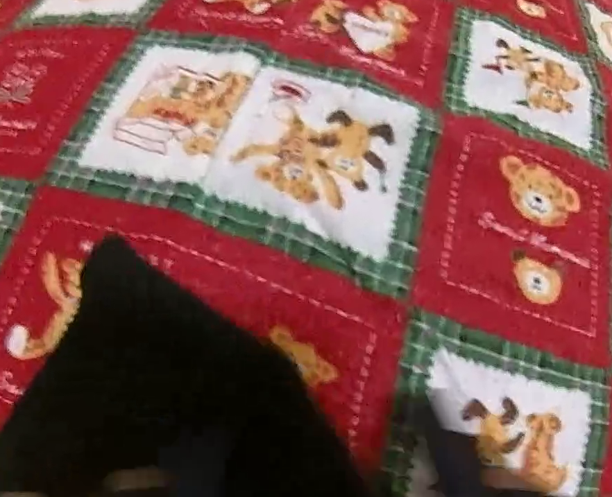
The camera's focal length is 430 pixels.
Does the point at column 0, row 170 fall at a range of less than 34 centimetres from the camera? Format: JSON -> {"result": true}
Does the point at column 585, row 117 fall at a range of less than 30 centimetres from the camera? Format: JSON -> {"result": true}
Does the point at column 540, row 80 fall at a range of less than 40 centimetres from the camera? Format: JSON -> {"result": true}
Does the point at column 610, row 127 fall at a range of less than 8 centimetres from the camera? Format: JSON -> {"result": false}
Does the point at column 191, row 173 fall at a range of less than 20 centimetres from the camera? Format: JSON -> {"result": true}
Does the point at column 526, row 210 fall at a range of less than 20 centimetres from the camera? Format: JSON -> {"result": true}
